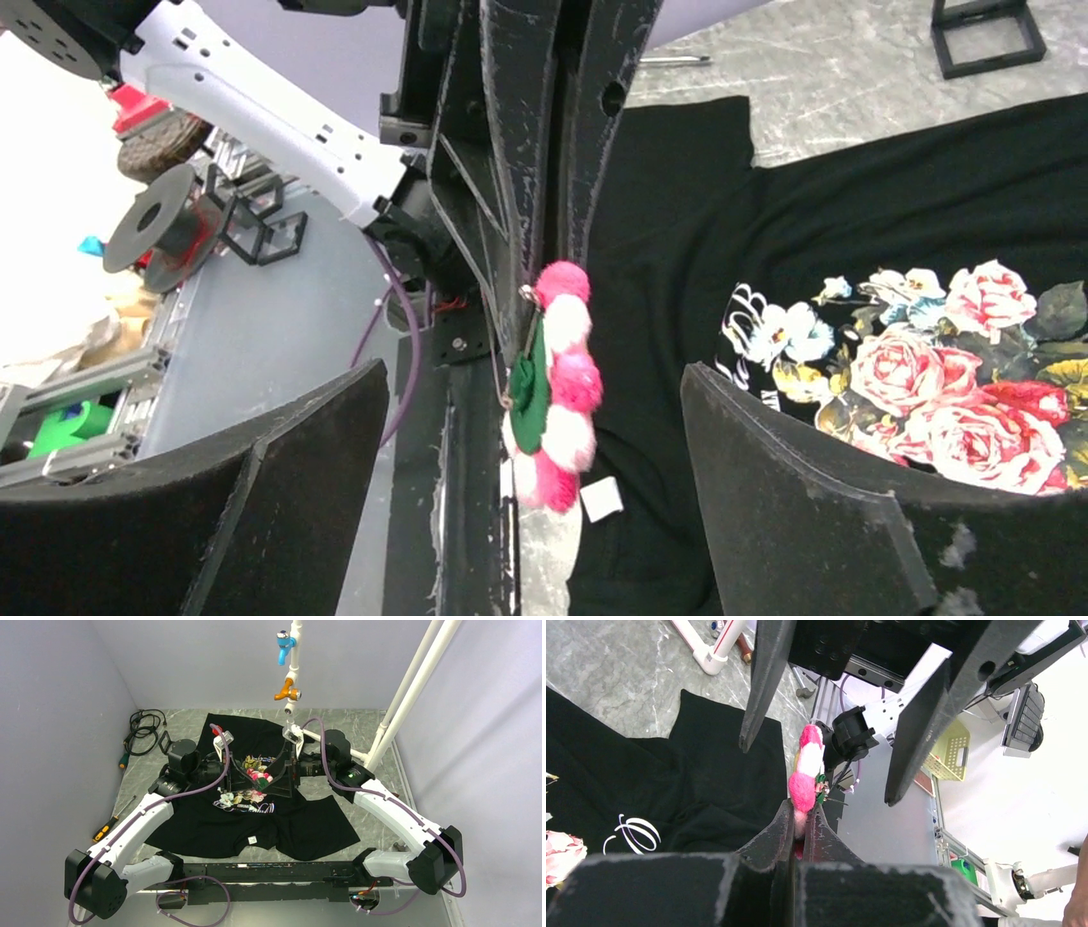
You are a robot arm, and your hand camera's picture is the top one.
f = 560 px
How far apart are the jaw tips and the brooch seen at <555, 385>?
1.2cm
